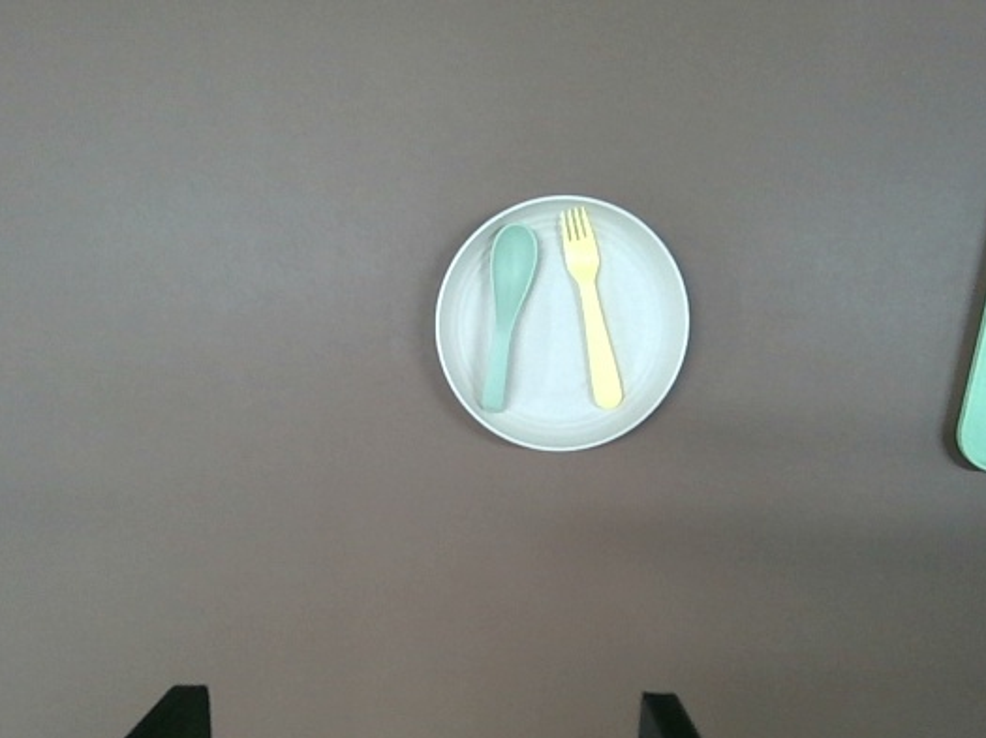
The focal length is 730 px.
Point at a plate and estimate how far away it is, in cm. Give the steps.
Location: (551, 414)
Opposite edges: (562, 196), (562, 449)
Span in the image = 449 - 196 = 253 px
True span ≈ 20.1 cm
Distance from the camera = focal length × true span / span in the image = 730 × 20.1 / 253 = 58.0 cm
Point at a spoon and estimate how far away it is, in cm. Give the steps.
Location: (513, 252)
Opposite edges: (504, 405), (516, 224)
Span in the image = √((516 - 504)² + (405 - 224)²) = 181 px
True span ≈ 14.4 cm
Distance from the camera = focal length × true span / span in the image = 730 × 14.4 / 181 = 58.1 cm
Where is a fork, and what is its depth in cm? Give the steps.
Location: (581, 248)
Opposite edges: (573, 209), (607, 407)
Span in the image = √((607 - 573)² + (407 - 209)²) = 201 px
True span ≈ 16.0 cm
Distance from the camera = focal length × true span / span in the image = 730 × 16.0 / 201 = 58.1 cm
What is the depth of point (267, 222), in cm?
59.2
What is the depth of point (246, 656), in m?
0.660
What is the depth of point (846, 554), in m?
0.623
